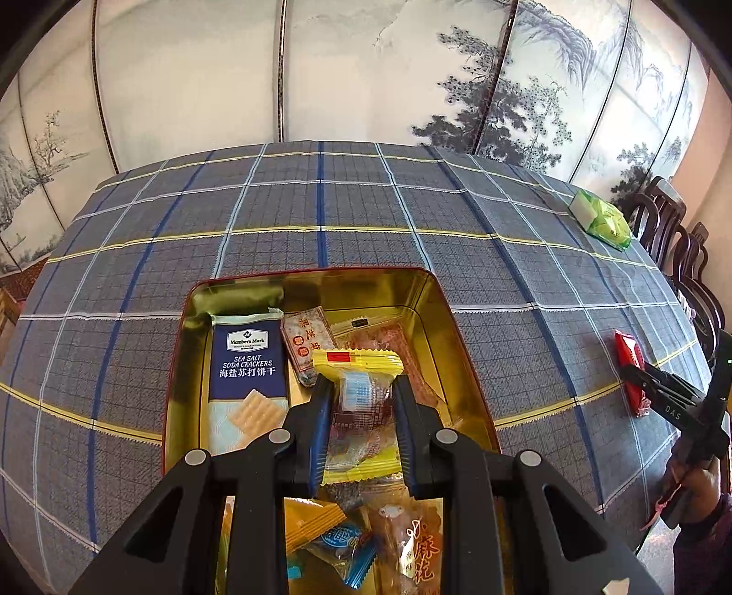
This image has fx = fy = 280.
How much larger is the depth of the spot at pixel (235, 106) than that of the spot at pixel (130, 289)? Answer in millimetres.

roughly 251 mm

Which one is less deep in the scene, the spot at pixel (500, 316) or the spot at pixel (426, 113)?

the spot at pixel (500, 316)

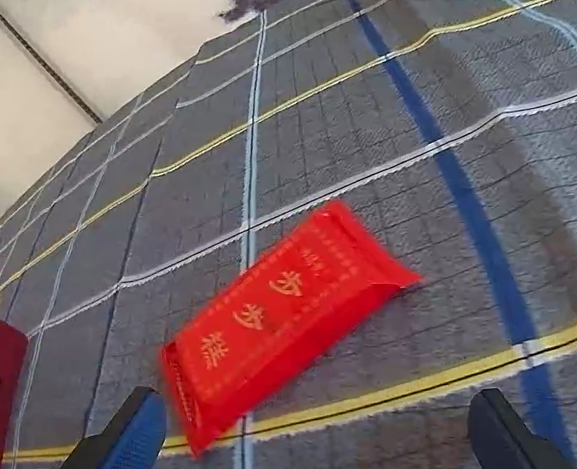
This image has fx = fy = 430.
How much larger is the depth of the spot at pixel (37, 169) than that of the spot at pixel (184, 211)? Answer in millimetres.

roughly 567 mm

Which one is less deep in the scene, the spot at pixel (217, 154) or the spot at pixel (356, 324)?

the spot at pixel (356, 324)

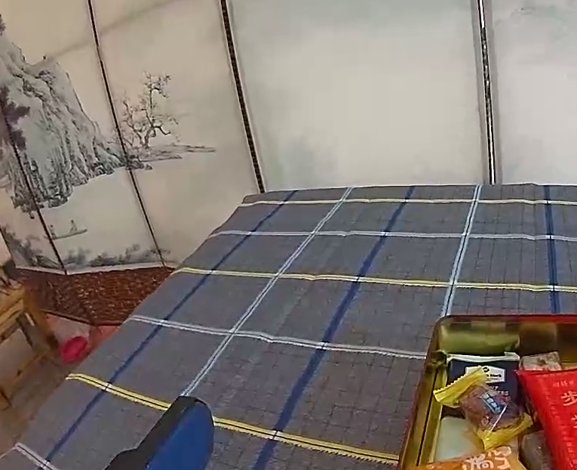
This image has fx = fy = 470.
Which one is less deep in the scene, the spot at pixel (427, 86) or the spot at pixel (285, 123)?

the spot at pixel (427, 86)

